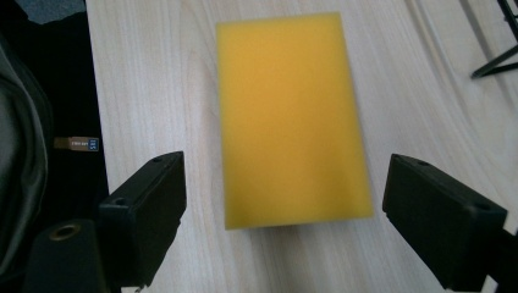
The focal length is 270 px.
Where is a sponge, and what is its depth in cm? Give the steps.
Pixel: (292, 115)
Opposite edges: (281, 17), (299, 224)
Size in pixels = sqrt((299 - 281)^2 + (224 - 17)^2) = 208 px
Actual size ≈ 10.9 cm
Distance = focal length * actual size / size in pixels = 270 * 10.9 / 208 = 14.1 cm
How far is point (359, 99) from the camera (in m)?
0.168
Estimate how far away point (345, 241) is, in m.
0.152
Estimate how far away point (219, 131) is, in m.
0.169
